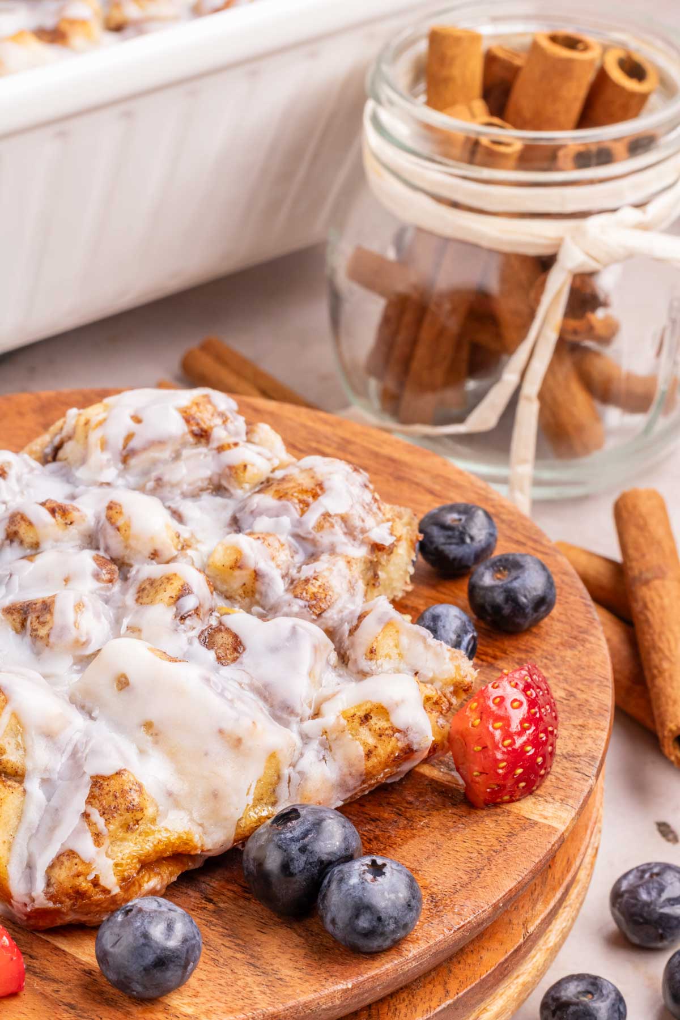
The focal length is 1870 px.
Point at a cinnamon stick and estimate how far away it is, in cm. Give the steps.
Position in the image: (409, 316)
Edges: (386, 410), (429, 234)
Apparent size = sqrt((429 - 386)^2 + (410 - 234)^2) = 181 px
Real size ≈ 3.6 cm
Distance = focal length * real size / apparent size = 1870 * 3.6 / 181 = 37.2 cm
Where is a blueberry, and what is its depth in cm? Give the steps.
Position in the image: (297, 856)
Edges: (255, 896), (340, 814)
Apparent size = sqrt((340 - 255)^2 + (896 - 814)^2) = 118 px
Real size ≈ 1.6 cm
Distance = focal length * real size / apparent size = 1870 * 1.6 / 118 = 25.4 cm
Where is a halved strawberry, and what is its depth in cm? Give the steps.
Position in the image: (506, 738)
Edges: (480, 807), (531, 664)
Apparent size = sqrt((531 - 480)^2 + (807 - 664)^2) = 152 px
Real size ≈ 2.1 cm
Distance = focal length * real size / apparent size = 1870 * 2.1 / 152 = 25.8 cm
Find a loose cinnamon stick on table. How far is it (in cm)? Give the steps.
Position in the image: (627, 669)
Edges: (602, 606), (653, 732)
Apparent size = sqrt((653 - 602)^2 + (732 - 606)^2) = 136 px
Real size ≈ 2.4 cm
Distance = focal length * real size / apparent size = 1870 * 2.4 / 136 = 33.0 cm
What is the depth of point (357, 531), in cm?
29.0
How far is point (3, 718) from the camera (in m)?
0.252
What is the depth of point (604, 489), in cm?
38.9
